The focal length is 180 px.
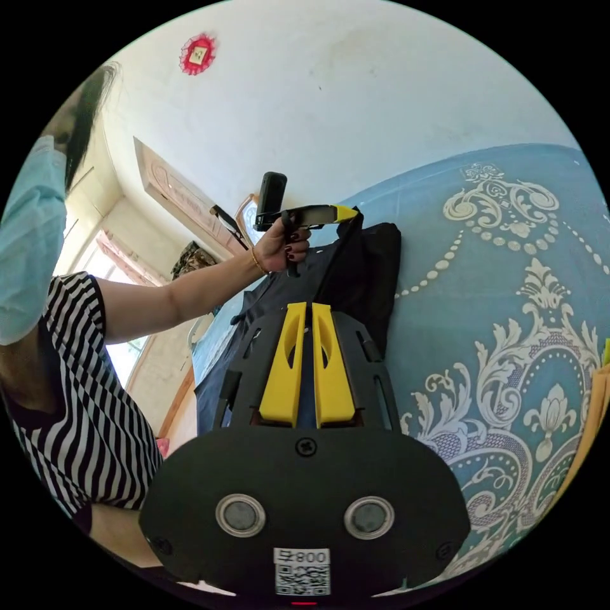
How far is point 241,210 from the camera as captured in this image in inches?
41.43

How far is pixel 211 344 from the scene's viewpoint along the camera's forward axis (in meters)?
0.82

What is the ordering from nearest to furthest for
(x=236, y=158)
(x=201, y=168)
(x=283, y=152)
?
(x=283, y=152)
(x=236, y=158)
(x=201, y=168)

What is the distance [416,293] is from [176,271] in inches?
111.69

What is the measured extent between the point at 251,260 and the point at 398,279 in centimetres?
26.2

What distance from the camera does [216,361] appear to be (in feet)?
1.99

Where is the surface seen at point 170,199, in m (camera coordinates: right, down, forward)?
(-1.738, -1.409, 1.588)

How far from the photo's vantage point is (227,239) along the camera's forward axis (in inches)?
72.52

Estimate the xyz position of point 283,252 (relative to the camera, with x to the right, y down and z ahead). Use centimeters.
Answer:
(-4.3, -10.2, 30.0)

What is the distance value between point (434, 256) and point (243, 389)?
0.29 meters

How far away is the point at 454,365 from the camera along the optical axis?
130 mm

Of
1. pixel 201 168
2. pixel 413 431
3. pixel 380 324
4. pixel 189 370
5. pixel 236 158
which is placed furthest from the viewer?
pixel 189 370

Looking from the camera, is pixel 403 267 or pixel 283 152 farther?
pixel 283 152

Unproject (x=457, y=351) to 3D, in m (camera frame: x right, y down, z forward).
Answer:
(0.147, 0.040, 0.135)

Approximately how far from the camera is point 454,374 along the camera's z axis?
125 millimetres

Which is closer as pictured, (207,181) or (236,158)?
(236,158)

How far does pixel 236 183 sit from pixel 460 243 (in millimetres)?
1206

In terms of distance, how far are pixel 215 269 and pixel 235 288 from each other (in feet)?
0.18

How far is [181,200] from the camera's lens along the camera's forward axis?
1499 mm

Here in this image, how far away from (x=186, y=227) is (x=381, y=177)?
7.913ft

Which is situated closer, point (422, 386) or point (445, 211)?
point (422, 386)

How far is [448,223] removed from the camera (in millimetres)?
223

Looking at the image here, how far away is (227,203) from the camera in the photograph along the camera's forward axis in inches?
44.59
